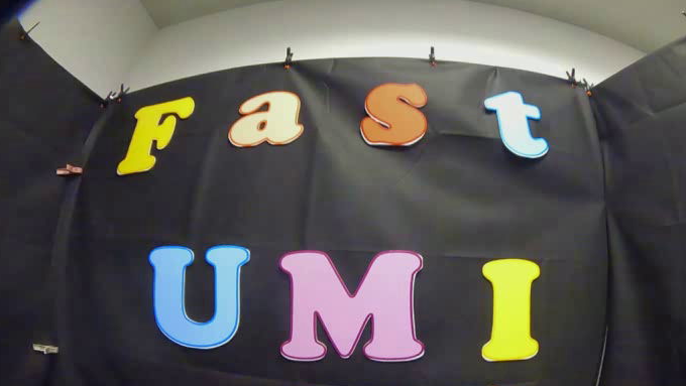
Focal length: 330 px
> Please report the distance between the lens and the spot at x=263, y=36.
The spot at x=263, y=36 sits about 1.436 metres away.
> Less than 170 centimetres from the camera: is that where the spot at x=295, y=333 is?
yes
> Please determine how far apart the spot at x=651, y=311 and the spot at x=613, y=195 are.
It comes to 0.412 metres.
